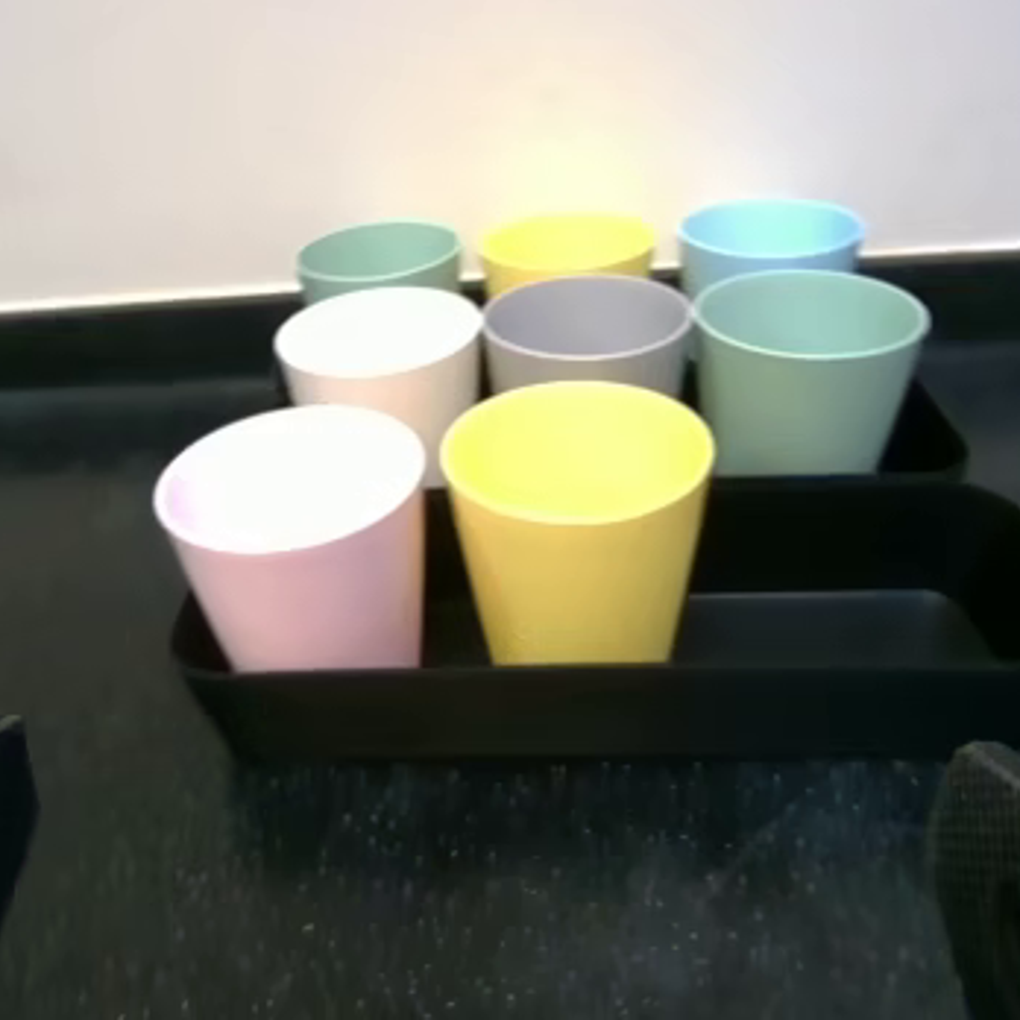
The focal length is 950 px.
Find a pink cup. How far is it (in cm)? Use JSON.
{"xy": [288, 493], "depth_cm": 33.4}
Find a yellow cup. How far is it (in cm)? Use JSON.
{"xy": [575, 458], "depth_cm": 33.7}
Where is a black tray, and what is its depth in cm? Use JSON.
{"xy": [886, 637], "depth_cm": 34.5}
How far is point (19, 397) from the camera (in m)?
0.588
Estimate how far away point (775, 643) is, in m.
0.347
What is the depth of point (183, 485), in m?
0.303
